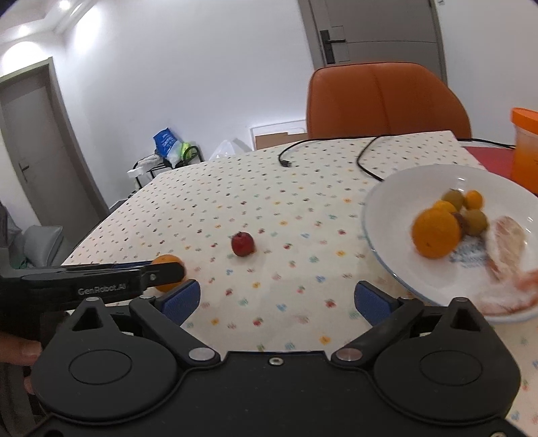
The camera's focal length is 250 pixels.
[request] Of the orange chair and the small red fruit, which is a longer way from the camera?
[reply] the orange chair
[request] How wide is the small red fruit where the fingers would close on it?
[reply] 2.4 cm
[request] What is the true 3D distance from the white plate at (377, 214) to the orange chair at (387, 100)?
[reply] 52.4 cm
